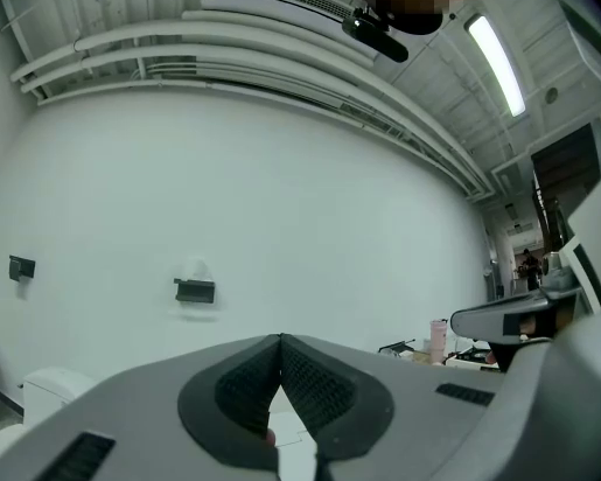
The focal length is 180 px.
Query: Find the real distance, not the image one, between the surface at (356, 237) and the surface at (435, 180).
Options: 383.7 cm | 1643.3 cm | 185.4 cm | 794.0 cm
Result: 185.4 cm
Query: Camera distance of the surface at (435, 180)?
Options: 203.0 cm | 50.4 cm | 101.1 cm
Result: 203.0 cm
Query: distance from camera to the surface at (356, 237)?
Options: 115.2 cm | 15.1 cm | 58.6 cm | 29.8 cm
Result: 115.2 cm
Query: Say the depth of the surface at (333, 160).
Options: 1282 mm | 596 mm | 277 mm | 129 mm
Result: 1282 mm
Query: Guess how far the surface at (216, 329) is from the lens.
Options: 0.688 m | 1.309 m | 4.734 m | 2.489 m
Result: 0.688 m
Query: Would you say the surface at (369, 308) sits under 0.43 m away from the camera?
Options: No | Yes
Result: No
